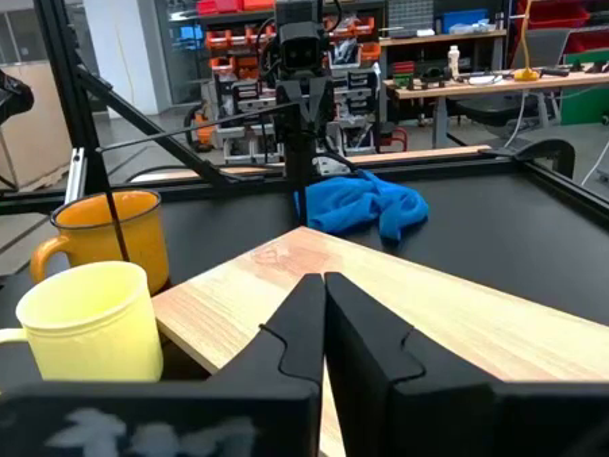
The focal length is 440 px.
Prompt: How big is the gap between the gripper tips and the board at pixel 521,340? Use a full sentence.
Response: Right now, the board at pixel 521,340 is 22.7 cm from the gripper tips.

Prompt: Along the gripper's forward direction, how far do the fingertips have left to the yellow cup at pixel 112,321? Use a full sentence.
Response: Looking down the gripper's axis, the fingertips are behind the yellow cup at pixel 112,321 by 13.7 cm.

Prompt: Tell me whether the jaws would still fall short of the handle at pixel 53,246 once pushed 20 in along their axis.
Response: no

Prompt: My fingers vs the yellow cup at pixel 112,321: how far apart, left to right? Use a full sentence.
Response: For the fingers to line up with the yellow cup at pixel 112,321, the hand should shift 11.5 cm left.

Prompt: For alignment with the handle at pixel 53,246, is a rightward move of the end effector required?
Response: no

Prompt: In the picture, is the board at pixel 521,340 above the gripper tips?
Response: No.

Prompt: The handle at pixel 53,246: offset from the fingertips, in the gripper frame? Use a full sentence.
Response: Using the gripper's own axes, the move from the fingertips to the handle at pixel 53,246 is 22.1 cm left, 11.5 cm down and 27.3 cm forward.

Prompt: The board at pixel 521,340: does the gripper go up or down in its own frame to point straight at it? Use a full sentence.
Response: For pointing at the board at pixel 521,340, the required vertical shift in the tool frame is down.

